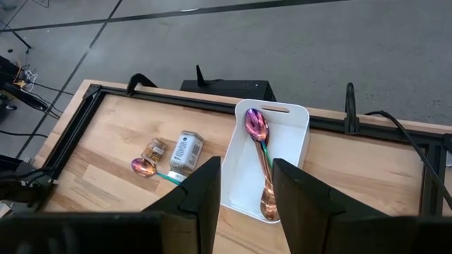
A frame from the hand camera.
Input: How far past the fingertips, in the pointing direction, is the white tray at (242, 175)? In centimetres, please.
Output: 30.1 cm
